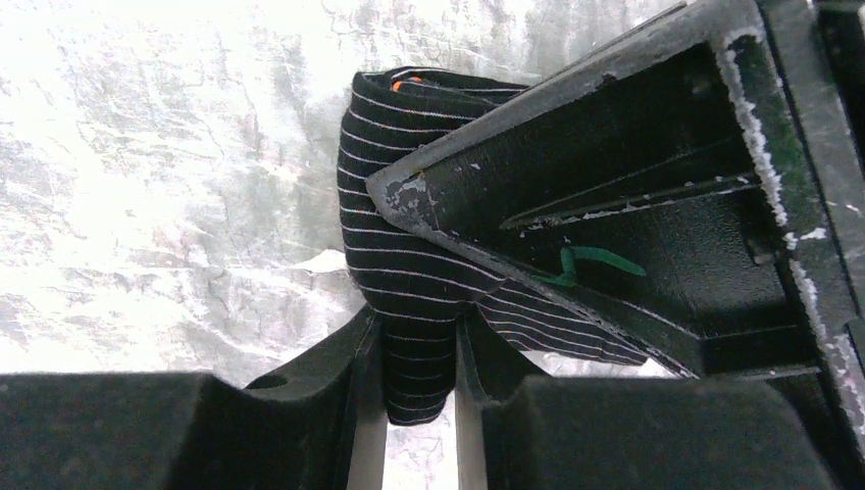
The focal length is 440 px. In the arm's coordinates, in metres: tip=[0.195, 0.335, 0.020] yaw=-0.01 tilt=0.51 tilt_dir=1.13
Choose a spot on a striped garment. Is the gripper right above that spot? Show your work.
Striped garment: pixel (421, 285)
Where the gripper would land: (423, 298)
Error right in the picture ≈ -0.005 m
Error up in the picture ≈ 0.020 m
Picture right, in the arm's axes = (cos(yaw), sin(yaw)) = (cos(-0.01), sin(-0.01)) = (1.000, -0.010)
Picture up, in the arm's axes = (-sin(yaw), cos(yaw)) = (0.010, 1.000)
Move = error right × picture right + error up × picture up = -0.005 × (1.000, -0.010) + 0.020 × (0.010, 1.000) = (-0.005, 0.020) m
New position = tip + move = (0.195, 0.335) + (-0.005, 0.020) = (0.190, 0.355) m
Distance to move = √((-0.005)² + 0.020²) = 0.021 m
Lined up (within 0.02 m)? 0.021 ≥ 0.02, so no
